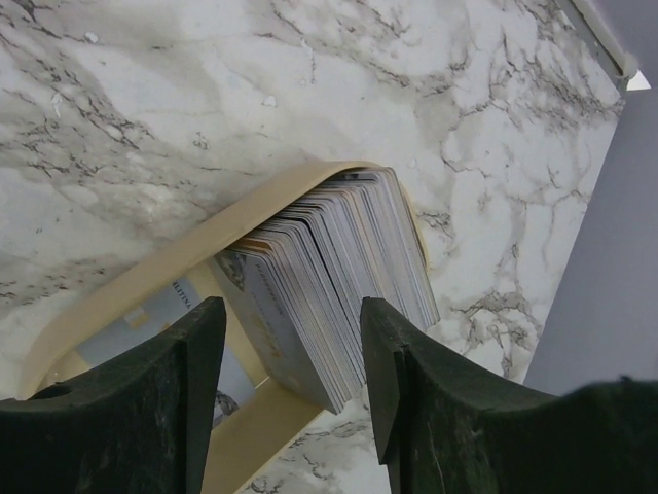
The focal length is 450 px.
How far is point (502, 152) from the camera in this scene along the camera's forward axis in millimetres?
327

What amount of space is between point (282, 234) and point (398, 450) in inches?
3.83

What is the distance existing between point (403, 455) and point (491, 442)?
4.3 cm

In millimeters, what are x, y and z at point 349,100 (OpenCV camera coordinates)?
(11, -79, 242)

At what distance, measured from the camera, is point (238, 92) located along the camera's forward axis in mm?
206

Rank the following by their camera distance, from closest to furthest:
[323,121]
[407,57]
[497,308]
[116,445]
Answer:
[116,445] → [323,121] → [407,57] → [497,308]

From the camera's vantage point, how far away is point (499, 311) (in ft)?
1.182

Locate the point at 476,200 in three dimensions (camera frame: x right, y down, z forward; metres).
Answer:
(0.104, -0.033, 0.320)

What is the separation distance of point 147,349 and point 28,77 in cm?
12.7

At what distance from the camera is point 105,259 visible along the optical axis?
0.185 m

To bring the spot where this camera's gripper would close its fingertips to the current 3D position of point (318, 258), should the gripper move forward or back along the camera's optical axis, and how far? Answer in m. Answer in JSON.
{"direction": "forward", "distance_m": 0.029}

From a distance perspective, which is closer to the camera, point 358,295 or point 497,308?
point 358,295

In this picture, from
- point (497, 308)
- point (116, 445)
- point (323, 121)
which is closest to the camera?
point (116, 445)

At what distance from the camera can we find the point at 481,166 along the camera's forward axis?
31.6cm

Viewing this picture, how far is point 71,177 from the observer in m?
0.172

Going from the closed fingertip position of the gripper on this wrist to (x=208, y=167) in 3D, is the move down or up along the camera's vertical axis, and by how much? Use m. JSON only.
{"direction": "up", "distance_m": 0.056}

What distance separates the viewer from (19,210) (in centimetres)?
16.4

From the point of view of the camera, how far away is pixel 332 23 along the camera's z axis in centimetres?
22.9

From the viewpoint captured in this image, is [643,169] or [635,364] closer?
[635,364]

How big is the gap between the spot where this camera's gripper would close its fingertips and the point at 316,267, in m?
0.032

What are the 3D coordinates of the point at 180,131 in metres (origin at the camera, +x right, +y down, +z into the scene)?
(-0.066, -0.051, 0.194)

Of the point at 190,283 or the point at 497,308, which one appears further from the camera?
the point at 497,308

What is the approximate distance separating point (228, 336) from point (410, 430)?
15.1cm

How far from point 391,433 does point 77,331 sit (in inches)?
4.86

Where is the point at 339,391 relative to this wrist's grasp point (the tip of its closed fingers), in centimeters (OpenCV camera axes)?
(1.6, 4.4, 4.6)

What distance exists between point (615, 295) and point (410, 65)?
29.2cm

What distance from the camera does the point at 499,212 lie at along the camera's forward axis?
33.7cm
